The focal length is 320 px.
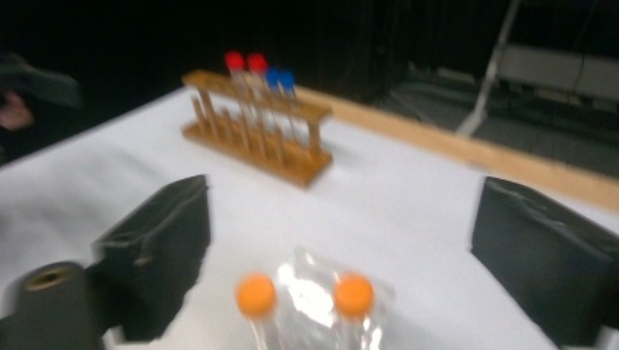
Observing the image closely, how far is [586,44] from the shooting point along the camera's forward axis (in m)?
1.50

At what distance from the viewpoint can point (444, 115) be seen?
1.74m

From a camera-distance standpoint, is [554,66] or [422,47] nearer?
[554,66]

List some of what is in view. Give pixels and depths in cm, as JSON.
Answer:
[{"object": "orange caps", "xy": [257, 296], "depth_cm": 16.4}]

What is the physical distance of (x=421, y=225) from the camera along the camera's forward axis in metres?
0.35

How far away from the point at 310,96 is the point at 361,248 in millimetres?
396

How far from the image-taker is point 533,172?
0.44 meters

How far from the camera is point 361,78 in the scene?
1.63 meters

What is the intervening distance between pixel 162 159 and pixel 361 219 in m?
0.30

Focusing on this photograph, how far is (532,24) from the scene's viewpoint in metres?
1.60

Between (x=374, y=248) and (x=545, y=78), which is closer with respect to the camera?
(x=374, y=248)

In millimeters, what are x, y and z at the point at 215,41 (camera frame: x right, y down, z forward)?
(-399, -567, 1346)

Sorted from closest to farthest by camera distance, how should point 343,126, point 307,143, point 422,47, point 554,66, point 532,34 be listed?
point 307,143
point 343,126
point 554,66
point 532,34
point 422,47

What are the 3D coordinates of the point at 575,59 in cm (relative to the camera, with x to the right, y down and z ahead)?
(111.2, -48.3, 131.4)

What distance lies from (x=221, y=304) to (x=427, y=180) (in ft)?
0.94

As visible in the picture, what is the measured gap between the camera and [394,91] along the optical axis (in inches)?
78.03

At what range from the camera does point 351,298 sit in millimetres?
162

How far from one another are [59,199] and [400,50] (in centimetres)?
170.8
